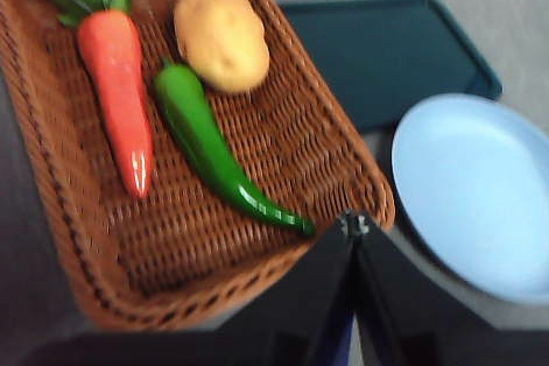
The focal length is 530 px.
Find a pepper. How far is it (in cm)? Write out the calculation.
Pixel: (211, 148)
Opposite edges: (157, 75), (275, 224)
Apparent size = sqrt((275 - 157)^2 + (224 - 75)^2) = 190 px
True size ≈ 13.4 cm
Depth = focal length * true size / apparent size = 530 * 13.4 / 190 = 37.4 cm
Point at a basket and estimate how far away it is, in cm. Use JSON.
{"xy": [42, 134], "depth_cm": 30.1}
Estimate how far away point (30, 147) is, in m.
0.30
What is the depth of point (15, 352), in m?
0.28
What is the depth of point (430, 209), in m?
0.45
